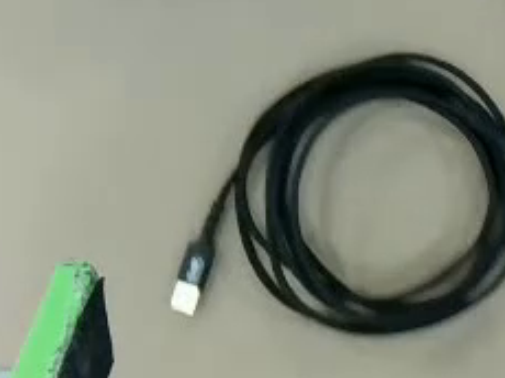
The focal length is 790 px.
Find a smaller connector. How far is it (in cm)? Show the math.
Position in the image: (196, 267)
Edge pixels: (179, 313), (203, 242)
Size in the image = √((203 - 179)² + (313 - 242)²) = 75 px
Real size ≈ 3.8 cm
Distance = focal length × real size / size in the image = 790 × 3.8 / 75 = 40.0 cm
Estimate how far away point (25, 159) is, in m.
0.398
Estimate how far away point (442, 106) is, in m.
0.406
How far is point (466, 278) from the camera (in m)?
0.388
